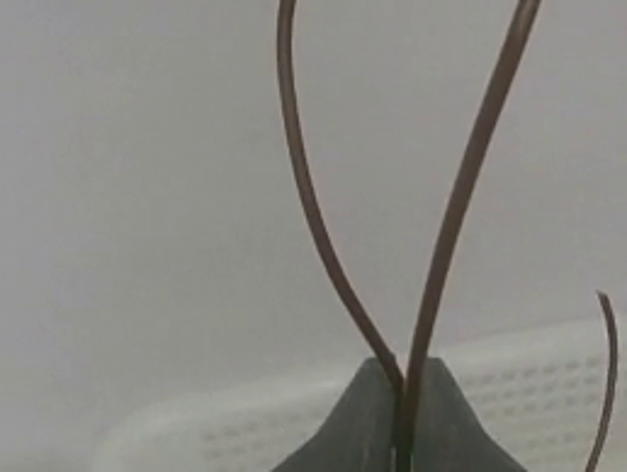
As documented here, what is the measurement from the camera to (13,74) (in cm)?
31.4

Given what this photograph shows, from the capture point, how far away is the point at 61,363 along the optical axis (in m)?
0.44

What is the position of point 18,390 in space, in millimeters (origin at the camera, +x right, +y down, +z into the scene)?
(-136, 71, 447)

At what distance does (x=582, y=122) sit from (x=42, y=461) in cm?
31.9

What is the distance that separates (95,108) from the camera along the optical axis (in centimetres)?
33.0

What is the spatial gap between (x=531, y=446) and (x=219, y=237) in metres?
0.23

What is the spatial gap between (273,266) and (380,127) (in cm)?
8.5

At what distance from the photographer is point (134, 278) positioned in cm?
40.0

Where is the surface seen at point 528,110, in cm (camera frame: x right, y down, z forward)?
(8.3, -4.9, 35.9)

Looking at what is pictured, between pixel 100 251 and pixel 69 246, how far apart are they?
1.2 centimetres

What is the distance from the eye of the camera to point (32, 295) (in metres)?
0.40

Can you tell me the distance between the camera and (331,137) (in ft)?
1.16

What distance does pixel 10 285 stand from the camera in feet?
1.28

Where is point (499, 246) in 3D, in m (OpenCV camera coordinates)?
(0.084, 0.004, 0.419)

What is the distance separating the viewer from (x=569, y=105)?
36.0cm

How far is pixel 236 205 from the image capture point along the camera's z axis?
0.37 meters

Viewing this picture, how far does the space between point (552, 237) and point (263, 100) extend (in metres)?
0.16
